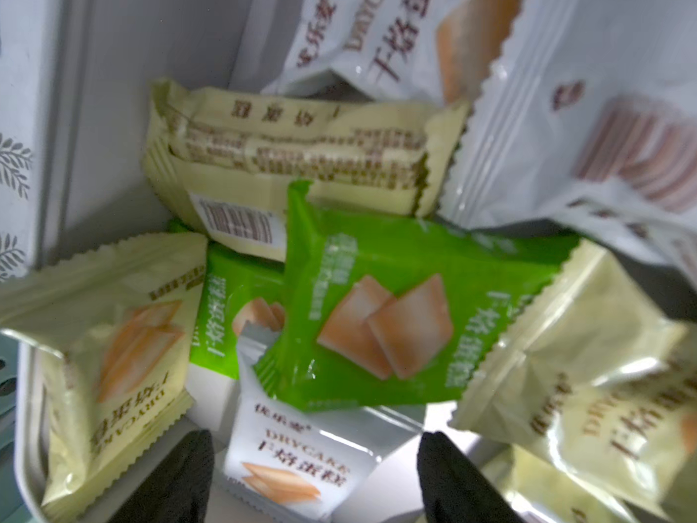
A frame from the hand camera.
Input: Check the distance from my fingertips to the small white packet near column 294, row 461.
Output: Looks like 0.015 metres.
